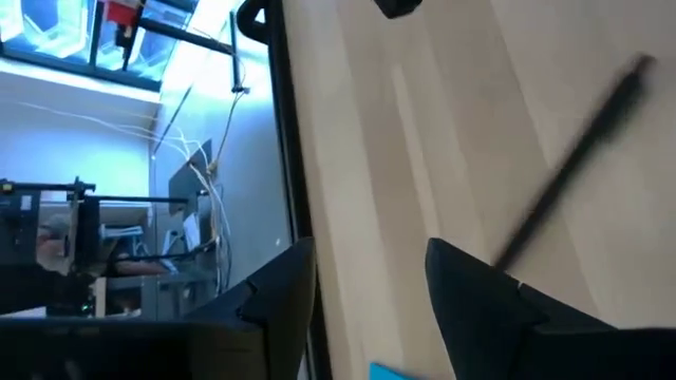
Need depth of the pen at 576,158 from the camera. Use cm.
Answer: 18.7 cm
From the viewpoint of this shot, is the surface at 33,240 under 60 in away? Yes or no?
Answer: no
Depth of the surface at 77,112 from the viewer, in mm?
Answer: 3897 mm
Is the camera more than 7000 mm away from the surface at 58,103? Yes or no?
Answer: no
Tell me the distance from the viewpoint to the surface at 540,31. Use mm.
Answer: 205 mm
